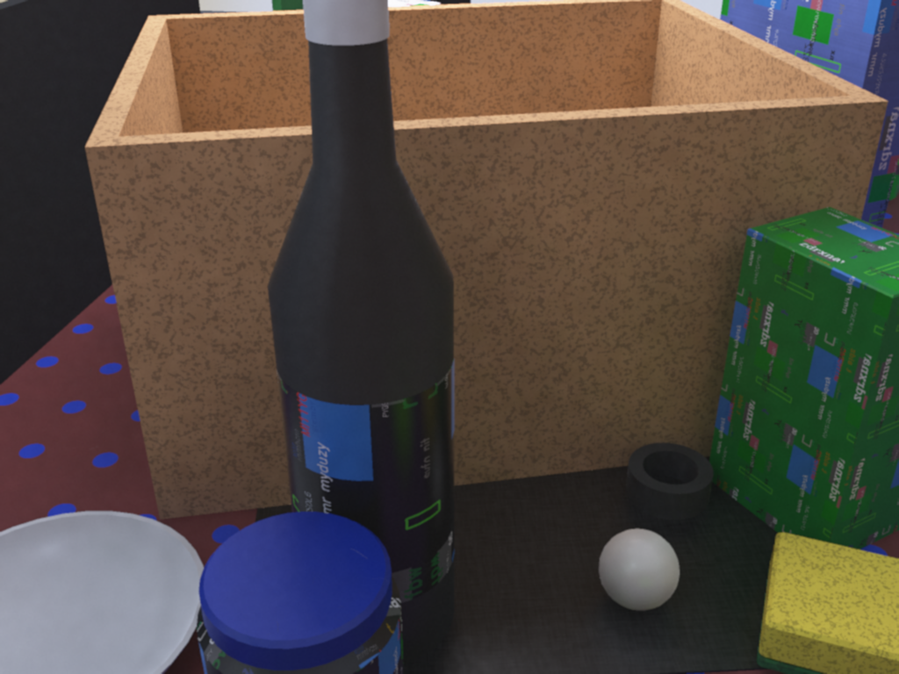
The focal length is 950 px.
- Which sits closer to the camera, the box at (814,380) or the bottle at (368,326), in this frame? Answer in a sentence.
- Between the box at (814,380) and the bottle at (368,326), the one more in the foreground is the bottle.
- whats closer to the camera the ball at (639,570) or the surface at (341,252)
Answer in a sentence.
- Of the ball at (639,570) and the surface at (341,252), the shallower in depth is the surface at (341,252).
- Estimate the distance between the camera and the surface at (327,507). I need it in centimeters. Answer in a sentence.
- The estimated depth of the surface at (327,507) from the camera is 40.4 cm.
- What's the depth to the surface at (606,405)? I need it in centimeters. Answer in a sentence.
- In camera coordinates, the surface at (606,405) has a depth of 55.8 cm.
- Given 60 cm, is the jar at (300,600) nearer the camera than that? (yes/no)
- yes
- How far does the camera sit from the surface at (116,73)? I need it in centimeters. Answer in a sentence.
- Measured from the camera, the surface at (116,73) is 111.7 cm away.
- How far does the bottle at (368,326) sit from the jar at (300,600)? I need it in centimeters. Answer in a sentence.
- The jar at (300,600) and the bottle at (368,326) are 10.4 cm apart.
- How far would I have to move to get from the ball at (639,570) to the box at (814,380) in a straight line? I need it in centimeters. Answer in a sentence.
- The box at (814,380) lies at a distance from the ball at (639,570) of about 13.0 cm.
